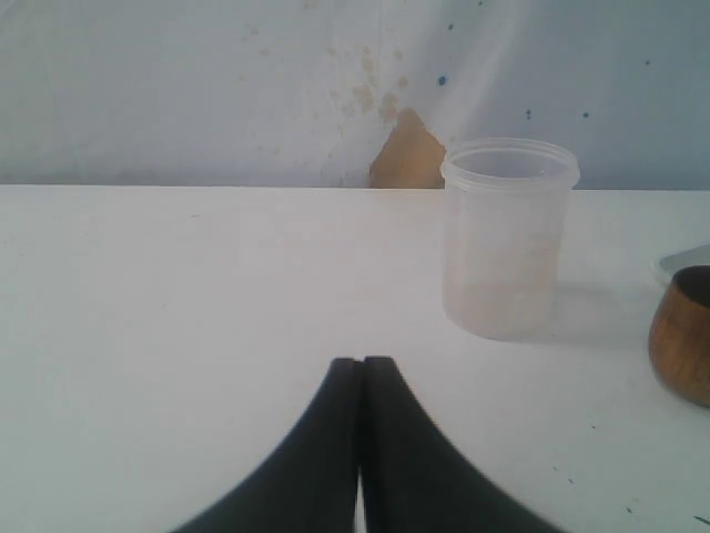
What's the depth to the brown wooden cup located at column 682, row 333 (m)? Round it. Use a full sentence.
The brown wooden cup located at column 682, row 333 is at a depth of 0.36m.
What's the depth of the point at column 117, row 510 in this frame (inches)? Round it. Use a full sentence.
The distance from the camera to the point at column 117, row 510 is 12in.
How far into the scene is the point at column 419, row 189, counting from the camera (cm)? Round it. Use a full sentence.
The point at column 419, row 189 appears at a camera distance of 74cm.
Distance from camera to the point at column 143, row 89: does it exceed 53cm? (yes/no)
yes
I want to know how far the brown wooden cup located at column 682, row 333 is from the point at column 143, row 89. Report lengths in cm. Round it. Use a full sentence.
The brown wooden cup located at column 682, row 333 and the point at column 143, row 89 sit about 68cm from each other.
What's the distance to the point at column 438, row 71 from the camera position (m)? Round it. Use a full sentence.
The z-distance from the camera to the point at column 438, row 71 is 0.70m.
